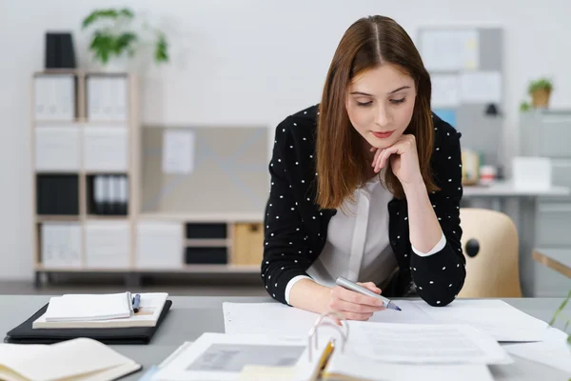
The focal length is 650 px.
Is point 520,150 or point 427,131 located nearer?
point 427,131

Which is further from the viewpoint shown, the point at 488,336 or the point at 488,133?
the point at 488,133

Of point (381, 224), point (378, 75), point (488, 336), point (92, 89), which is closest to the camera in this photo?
point (488, 336)

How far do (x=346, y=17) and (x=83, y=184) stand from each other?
2.23 meters

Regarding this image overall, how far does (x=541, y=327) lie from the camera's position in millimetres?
1212

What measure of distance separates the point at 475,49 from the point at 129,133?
257 cm

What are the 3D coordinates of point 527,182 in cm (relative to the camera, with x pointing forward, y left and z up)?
(420, -156, 5)

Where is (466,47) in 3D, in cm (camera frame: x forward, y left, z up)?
(479, -133, 105)

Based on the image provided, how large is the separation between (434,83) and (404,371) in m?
4.16

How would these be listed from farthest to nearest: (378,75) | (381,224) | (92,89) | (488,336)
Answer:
1. (92,89)
2. (381,224)
3. (378,75)
4. (488,336)

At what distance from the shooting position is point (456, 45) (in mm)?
4789

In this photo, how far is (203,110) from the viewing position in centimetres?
483

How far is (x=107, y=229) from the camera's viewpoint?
4.53m

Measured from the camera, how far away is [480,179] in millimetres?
4531

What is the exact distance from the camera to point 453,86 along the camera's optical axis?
4836mm

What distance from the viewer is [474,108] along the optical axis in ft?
15.8

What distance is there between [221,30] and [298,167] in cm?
339

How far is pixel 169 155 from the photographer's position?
4.87 m

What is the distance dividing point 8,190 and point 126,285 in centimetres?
115

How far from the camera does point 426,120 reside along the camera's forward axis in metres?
1.56

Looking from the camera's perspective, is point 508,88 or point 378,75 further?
point 508,88

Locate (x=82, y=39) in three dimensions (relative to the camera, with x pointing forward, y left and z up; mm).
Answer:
(4793, 1496, 1110)

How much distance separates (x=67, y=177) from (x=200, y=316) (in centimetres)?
349
